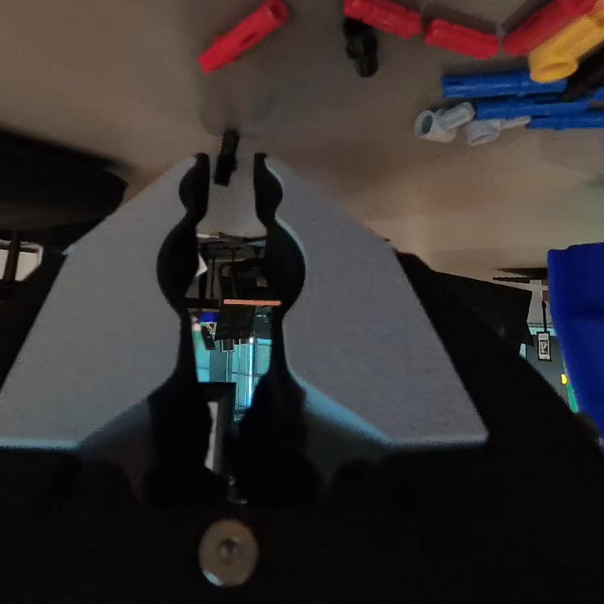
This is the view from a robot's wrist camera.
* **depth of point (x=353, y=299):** 8.8cm.
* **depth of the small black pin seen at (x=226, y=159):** 14.9cm.
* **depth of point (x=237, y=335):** 407.4cm.
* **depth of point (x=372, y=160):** 17.2cm.
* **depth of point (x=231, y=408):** 68.7cm.
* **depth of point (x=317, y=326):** 8.3cm.
